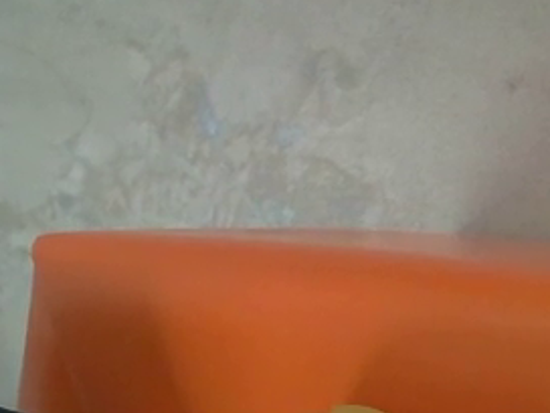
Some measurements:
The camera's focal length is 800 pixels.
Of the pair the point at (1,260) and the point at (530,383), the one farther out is the point at (1,260).
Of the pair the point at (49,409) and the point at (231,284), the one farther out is the point at (49,409).
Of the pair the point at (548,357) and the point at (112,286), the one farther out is the point at (112,286).
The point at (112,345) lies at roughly 13.5 cm from the camera.
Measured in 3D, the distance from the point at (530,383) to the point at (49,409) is 9.6 cm.
